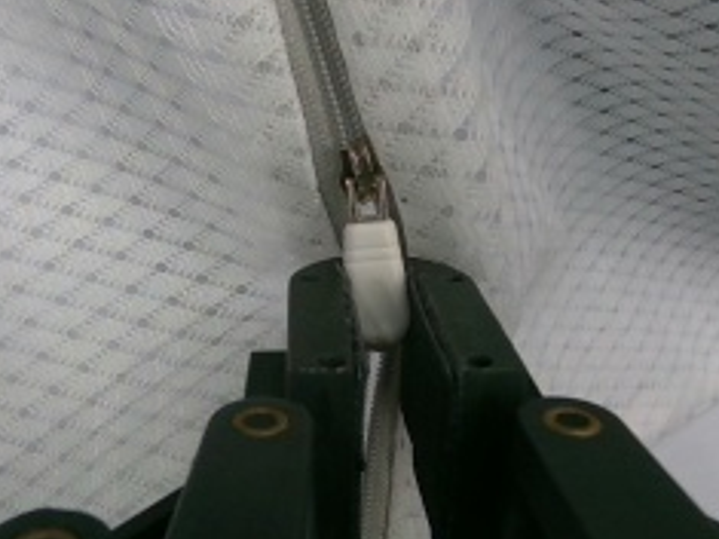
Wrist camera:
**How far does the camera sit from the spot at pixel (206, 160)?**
116 mm

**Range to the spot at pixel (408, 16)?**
97 mm

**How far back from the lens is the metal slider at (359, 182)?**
101 mm

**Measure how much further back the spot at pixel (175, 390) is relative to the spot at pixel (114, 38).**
32 mm

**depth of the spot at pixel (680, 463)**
201 mm

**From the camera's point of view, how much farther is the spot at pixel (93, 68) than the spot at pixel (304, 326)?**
36 mm

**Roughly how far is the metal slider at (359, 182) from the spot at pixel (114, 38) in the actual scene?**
49 mm

